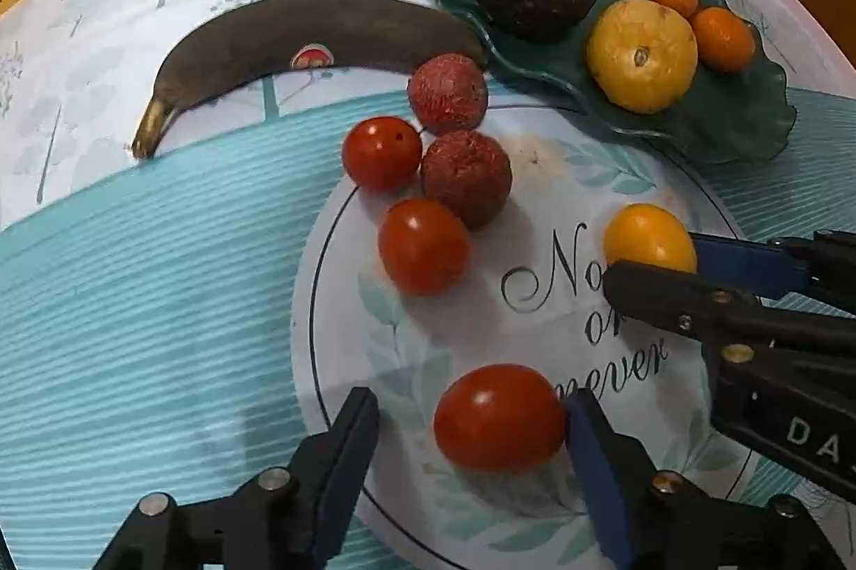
Question: In a Ken Burns effect going from the small orange located at (724, 41) to the tomato located at (500, 420), does the view drift right or left?
Answer: Left.

Question: Seen from the camera, in which direction would pushing the small orange located at (724, 41) sideways never bring it nearer to the tomato located at (500, 420): right or left?
Answer: Right.

Question: To push the dark green scalloped bowl located at (731, 116) off the nearer of the photo's left and right edges, which side of it do I poke, right or left?
Answer: Left.

